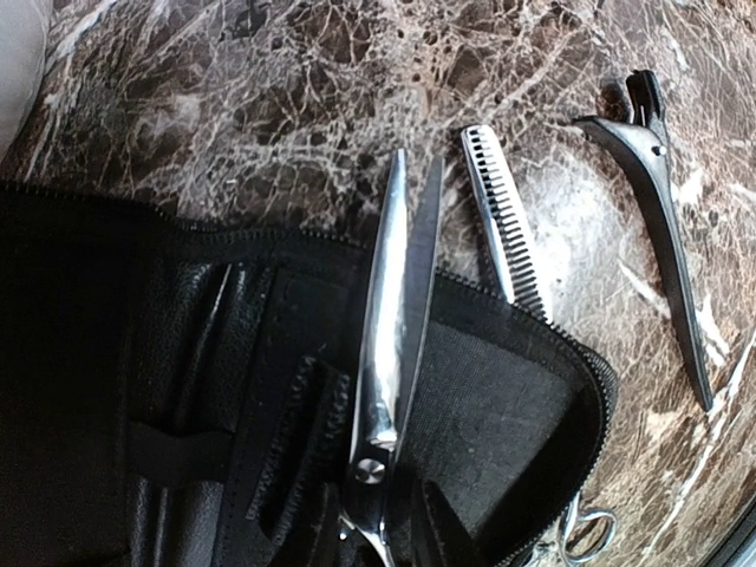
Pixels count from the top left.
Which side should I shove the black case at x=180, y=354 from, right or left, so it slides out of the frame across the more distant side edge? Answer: left
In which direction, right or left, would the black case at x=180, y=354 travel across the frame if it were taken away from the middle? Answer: left
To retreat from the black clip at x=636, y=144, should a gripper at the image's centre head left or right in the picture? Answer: left
